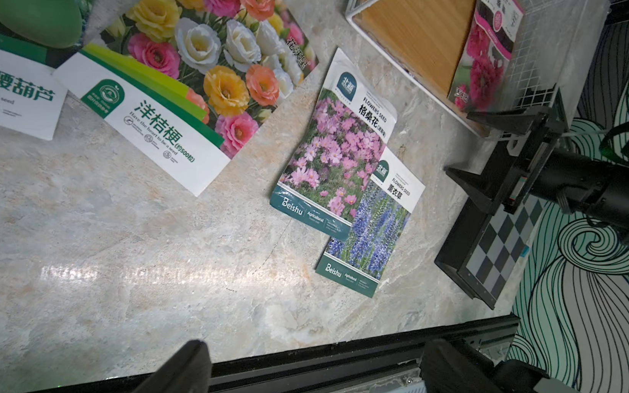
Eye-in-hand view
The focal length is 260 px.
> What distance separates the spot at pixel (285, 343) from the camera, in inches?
12.0in
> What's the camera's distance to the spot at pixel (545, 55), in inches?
19.3in
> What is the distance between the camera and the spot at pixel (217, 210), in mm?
242mm
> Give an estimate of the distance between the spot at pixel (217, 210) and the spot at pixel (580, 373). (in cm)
86.9cm
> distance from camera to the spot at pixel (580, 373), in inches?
22.6in
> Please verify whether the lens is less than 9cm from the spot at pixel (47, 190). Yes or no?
no
